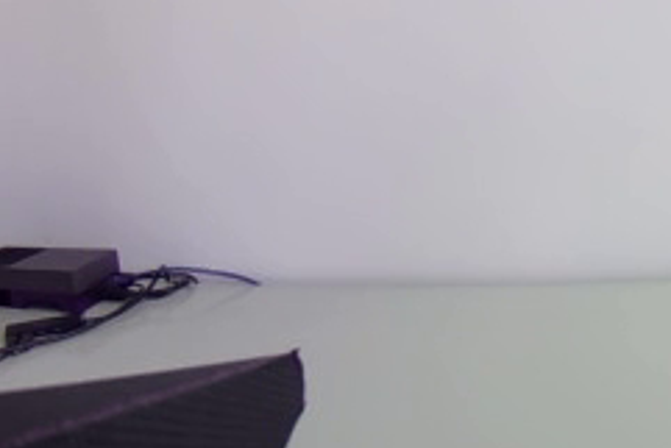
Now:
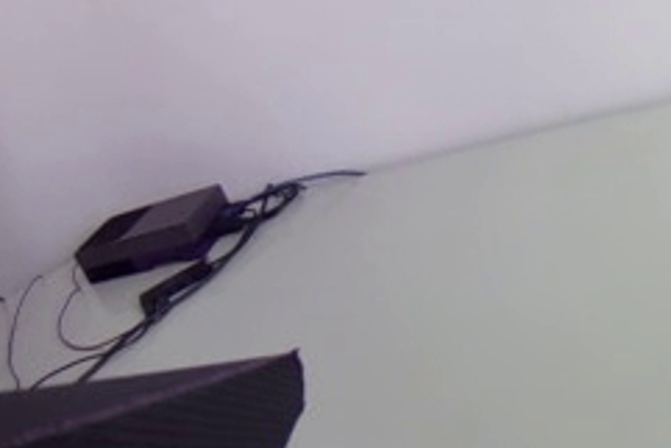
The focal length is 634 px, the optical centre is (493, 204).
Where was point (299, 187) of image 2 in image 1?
[191, 279]
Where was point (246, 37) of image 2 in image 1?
[187, 112]
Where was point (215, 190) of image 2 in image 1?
[111, 254]
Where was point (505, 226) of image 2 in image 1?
[390, 361]
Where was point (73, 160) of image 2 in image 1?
out of view
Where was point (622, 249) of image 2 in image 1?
[506, 403]
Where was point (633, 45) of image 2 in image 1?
[556, 222]
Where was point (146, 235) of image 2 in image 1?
[33, 271]
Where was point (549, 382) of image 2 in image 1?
out of view
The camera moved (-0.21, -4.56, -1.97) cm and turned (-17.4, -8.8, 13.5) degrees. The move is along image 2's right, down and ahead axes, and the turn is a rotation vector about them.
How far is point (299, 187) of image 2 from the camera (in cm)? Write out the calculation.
Match in image 1: (191, 279)
Lens distortion: too large to triangulate
Depth by eye ≈ 86.8 cm
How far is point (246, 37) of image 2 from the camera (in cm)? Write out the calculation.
Match in image 1: (187, 112)
Lens distortion: too large to triangulate
Depth by eye ≈ 78.1 cm
